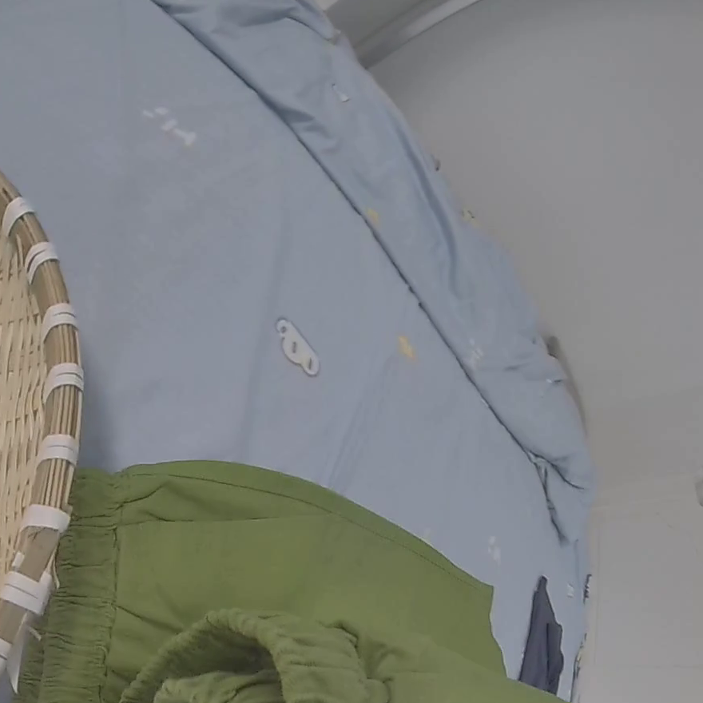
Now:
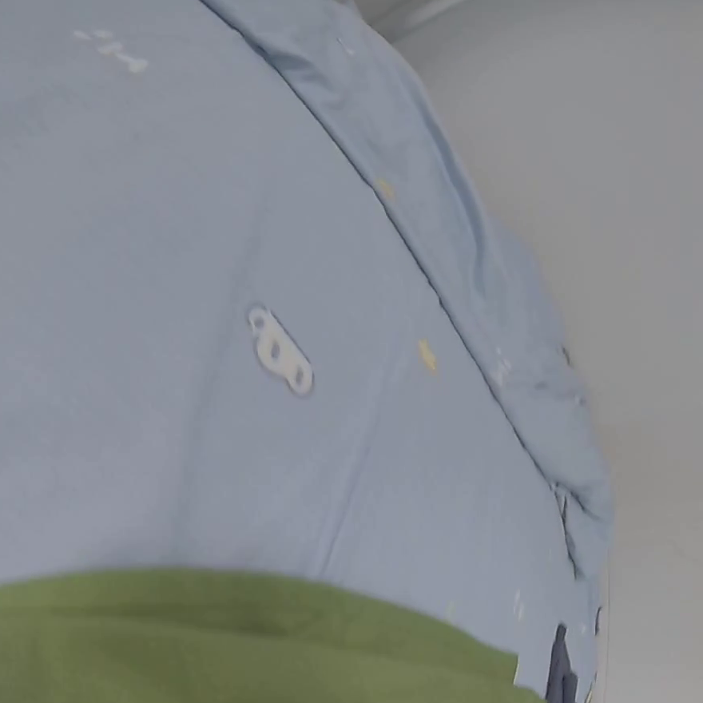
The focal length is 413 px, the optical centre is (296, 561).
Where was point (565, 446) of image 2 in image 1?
[539, 421]
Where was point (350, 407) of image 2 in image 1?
[345, 384]
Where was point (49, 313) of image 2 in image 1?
[167, 324]
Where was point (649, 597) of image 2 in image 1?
[635, 565]
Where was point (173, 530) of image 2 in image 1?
[240, 450]
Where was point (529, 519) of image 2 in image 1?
[505, 481]
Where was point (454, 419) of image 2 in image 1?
[430, 395]
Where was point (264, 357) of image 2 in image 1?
[287, 352]
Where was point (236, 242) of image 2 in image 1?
[266, 275]
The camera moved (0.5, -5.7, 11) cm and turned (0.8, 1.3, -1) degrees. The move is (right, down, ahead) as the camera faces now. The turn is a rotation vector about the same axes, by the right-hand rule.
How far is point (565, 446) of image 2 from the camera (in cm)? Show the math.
In image 1: (539, 421)
Lens distortion: too large to triangulate
Depth by eye ≈ 58.0 cm
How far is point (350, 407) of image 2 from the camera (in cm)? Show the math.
In image 1: (345, 384)
Lens distortion: too large to triangulate
Depth by eye ≈ 24.2 cm
